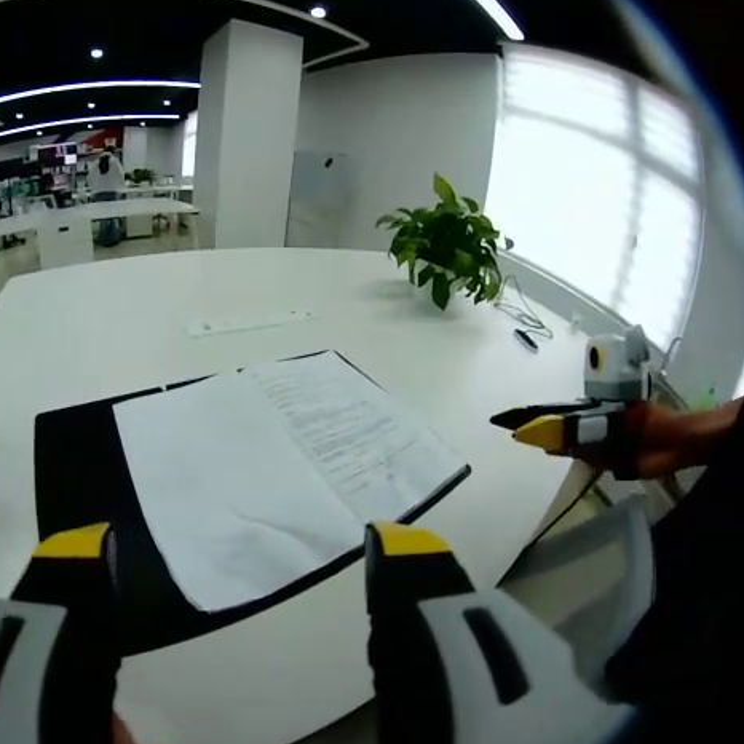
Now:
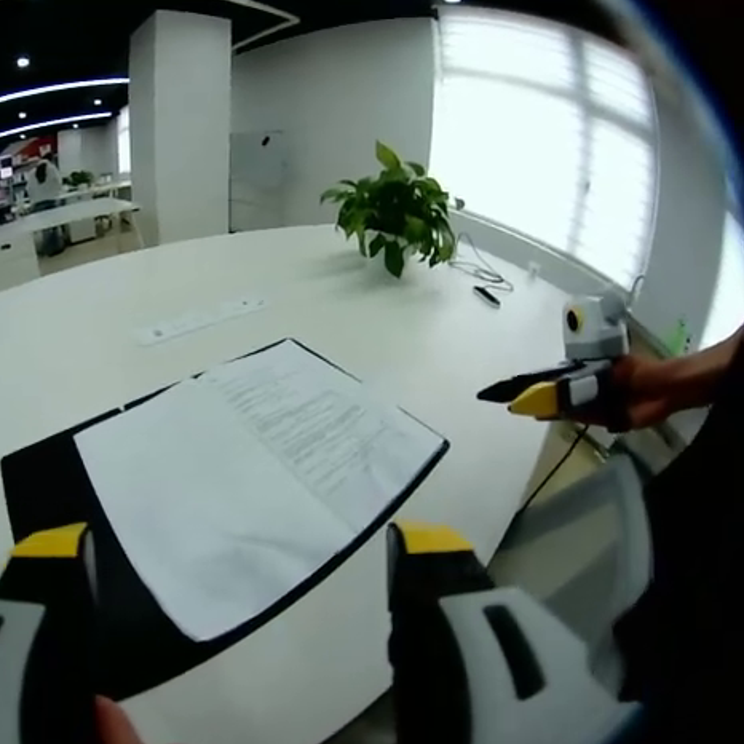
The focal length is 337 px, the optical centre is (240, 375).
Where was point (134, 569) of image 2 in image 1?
[151, 535]
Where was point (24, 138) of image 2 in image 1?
[91, 128]
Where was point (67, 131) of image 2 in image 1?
[134, 128]
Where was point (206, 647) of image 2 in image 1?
[212, 618]
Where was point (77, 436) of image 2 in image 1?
[116, 406]
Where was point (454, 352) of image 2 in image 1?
[487, 385]
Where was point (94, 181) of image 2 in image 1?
[157, 180]
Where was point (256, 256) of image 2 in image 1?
[308, 271]
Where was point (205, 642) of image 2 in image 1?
[210, 613]
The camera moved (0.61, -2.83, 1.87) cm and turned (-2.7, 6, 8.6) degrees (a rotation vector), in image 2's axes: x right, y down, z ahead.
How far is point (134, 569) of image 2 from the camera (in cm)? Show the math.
Match in image 1: (151, 535)
Lens distortion: too large to triangulate
Estimated depth ≈ 25.8 cm
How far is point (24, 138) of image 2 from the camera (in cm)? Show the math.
Match in image 1: (91, 128)
Lens distortion: too large to triangulate
Estimated depth ≈ 458.9 cm
